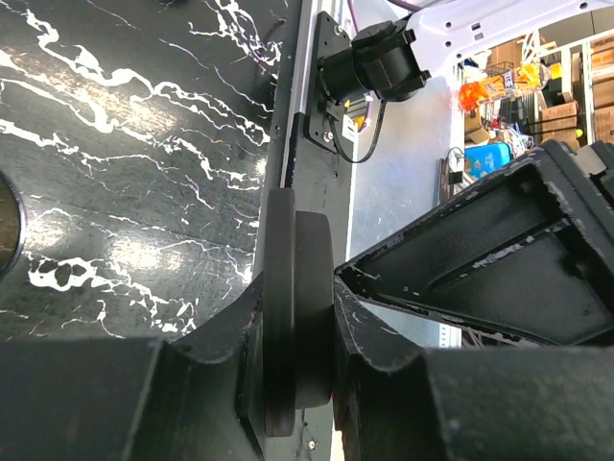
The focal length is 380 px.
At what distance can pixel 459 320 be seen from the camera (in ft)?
0.443

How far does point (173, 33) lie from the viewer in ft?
1.189

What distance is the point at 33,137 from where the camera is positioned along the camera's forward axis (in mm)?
271

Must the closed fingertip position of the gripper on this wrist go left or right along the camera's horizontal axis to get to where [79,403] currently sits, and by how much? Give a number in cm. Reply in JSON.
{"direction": "left", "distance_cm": 1.7}

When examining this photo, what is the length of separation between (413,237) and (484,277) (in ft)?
0.091

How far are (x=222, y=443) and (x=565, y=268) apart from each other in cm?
11.6

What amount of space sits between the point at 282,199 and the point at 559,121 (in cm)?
399.2

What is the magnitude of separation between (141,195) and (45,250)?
8.6cm

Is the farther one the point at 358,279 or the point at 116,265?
the point at 116,265

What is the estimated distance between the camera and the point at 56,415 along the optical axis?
3.0 centimetres

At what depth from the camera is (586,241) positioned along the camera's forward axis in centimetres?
11.2

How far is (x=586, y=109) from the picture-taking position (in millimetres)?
3188

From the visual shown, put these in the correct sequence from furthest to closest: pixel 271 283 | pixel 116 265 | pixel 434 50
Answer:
pixel 434 50 → pixel 116 265 → pixel 271 283

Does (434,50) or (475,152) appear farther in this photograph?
(475,152)

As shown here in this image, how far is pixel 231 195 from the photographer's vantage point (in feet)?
1.321

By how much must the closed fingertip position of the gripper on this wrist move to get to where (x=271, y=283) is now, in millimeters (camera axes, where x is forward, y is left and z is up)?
(-48, 8, 6)

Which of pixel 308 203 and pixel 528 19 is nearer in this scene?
pixel 528 19

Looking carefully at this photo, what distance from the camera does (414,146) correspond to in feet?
2.422

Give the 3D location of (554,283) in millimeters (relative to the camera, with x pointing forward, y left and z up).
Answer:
(122, -81, -16)

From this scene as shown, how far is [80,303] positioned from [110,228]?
63 mm

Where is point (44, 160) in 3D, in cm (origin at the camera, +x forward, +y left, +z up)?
(27.6, 19.7, 5.4)

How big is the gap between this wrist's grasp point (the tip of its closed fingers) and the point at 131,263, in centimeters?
22.5

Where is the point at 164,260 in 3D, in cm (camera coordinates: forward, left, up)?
(34.1, 13.1, -2.4)

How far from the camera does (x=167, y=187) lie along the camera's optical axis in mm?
348

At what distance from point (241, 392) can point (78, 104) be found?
31.2cm

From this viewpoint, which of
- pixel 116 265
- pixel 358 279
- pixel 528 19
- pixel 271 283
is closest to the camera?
pixel 271 283

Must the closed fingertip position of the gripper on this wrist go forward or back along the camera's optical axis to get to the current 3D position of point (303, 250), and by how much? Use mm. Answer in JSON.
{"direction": "back", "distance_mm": 30}
